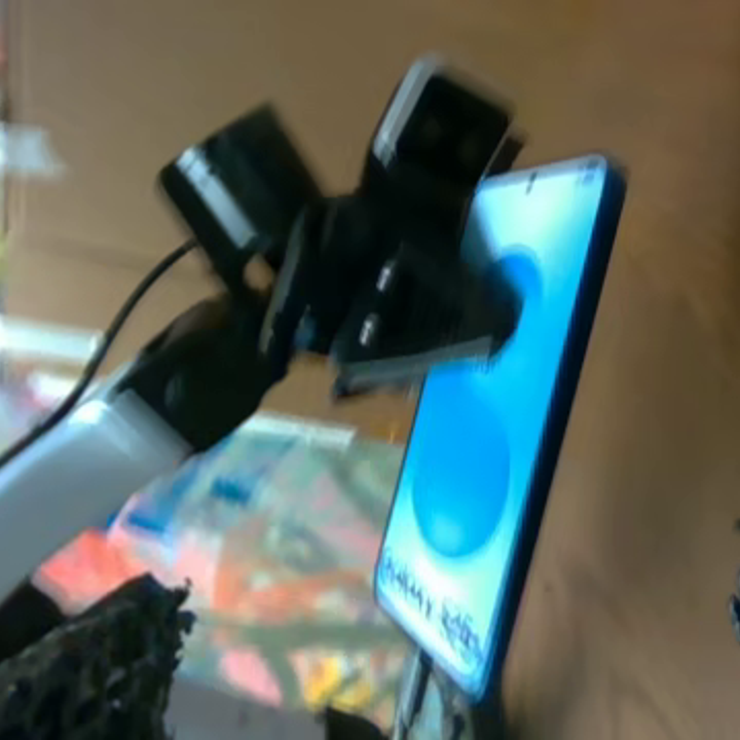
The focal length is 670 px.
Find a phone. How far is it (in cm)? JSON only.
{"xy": [543, 214], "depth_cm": 20.0}
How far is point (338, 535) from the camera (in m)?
1.147
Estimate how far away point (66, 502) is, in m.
0.348
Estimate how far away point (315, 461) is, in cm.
107.1
